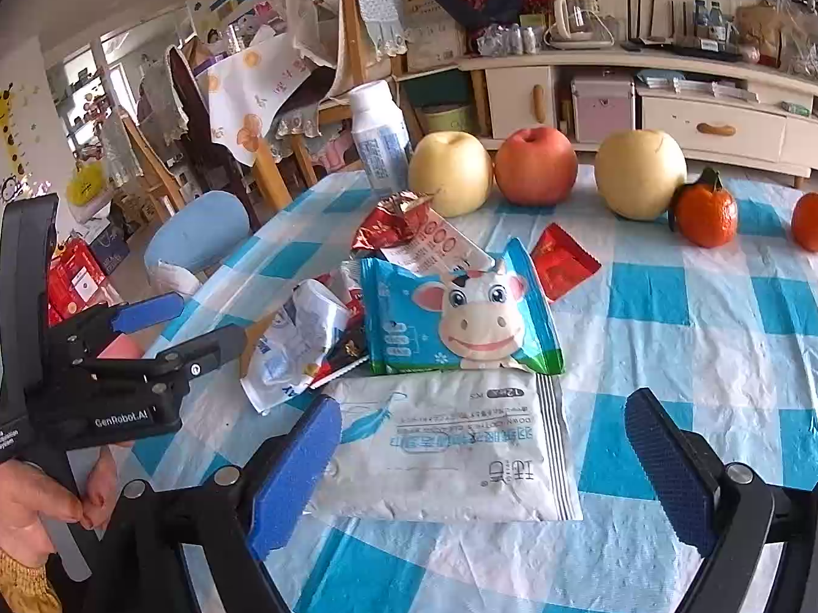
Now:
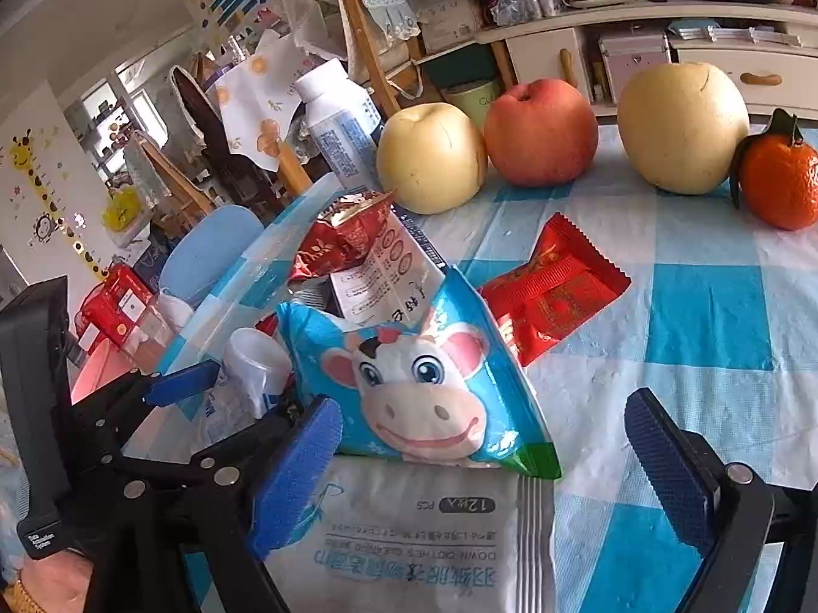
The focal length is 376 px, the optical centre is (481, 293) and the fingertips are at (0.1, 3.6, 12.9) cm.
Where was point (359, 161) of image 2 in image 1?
[391, 167]
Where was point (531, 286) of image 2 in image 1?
[538, 264]
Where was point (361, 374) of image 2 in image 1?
[449, 299]
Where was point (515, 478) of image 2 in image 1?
[534, 376]
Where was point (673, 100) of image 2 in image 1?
[635, 156]
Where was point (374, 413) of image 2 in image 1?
[449, 329]
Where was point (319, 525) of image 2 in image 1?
[389, 422]
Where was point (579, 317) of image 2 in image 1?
[568, 286]
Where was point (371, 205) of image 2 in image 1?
[423, 201]
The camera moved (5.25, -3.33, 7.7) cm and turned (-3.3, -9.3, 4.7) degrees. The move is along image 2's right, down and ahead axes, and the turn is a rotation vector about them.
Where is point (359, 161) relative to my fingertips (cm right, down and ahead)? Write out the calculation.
Match in image 1: (391, 167)
Lens distortion: small
Corrected for the turn = (391, 167) rotated by (3.3, 9.3, -4.7) degrees = (442, 152)
Shift in x = 442 - 359 = 83 px
Pixels from centre = 442 - 481 = -39 px
Depth = (focal length × move right - pixels from centre × move ahead) / shift = (376 × 5.25 - (-39) × 7.7) / 83 = (1974 - (-300.3)) / 83 = 2274.3 / 83 = 27.4 cm
Right of the camera ≈ -9.7 cm
Down from the camera ≈ -10.4 cm
From the fingertips = (right, down, depth) - fingertips = (-9.7, -10.4, 27.4) - (0.1, 3.6, 12.9) = (-9.8, -14.0, 14.5) cm
Would closing now pinch that exact spot? no
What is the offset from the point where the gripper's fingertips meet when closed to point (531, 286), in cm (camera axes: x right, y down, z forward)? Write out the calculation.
Match in image 1: (538, 264)
Lens distortion: small
Corrected for the turn = (538, 264) rotated by (3.3, 9.3, -4.7) degrees = (599, 233)
Shift in x = 599 - 531 = 68 px
Pixels from centre = 599 - 481 = 118 px
Depth = (focal length × move right - pixels from centre × move ahead) / shift = (376 × 5.25 - 118 × 7.7) / 68 = (1974 - 908.6) / 68 = 1065.4 / 68 = 15.7 cm
Right of the camera = (x - centre x) × depth / focal length = (531 - 481) × 15.7 / 376 = 2.1 cm
Down from the camera = (y - centre y) × depth / focal length = (286 - 293) × 15.7 / 376 = -0.3 cm
From the fingertips = (right, down, depth) - fingertips = (2.1, -0.3, 15.7) - (0.1, 3.6, 12.9) = (2.0, -3.9, 2.8) cm
Would closing now pinch that exact spot? no
